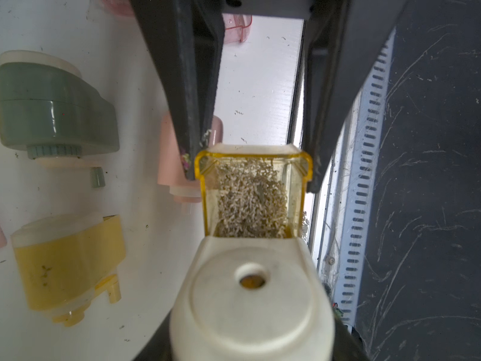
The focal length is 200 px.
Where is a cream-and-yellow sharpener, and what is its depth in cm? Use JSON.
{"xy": [69, 248], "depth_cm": 16.1}
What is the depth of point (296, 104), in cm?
26.6
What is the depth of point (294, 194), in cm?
9.3
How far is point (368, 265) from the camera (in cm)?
28.5
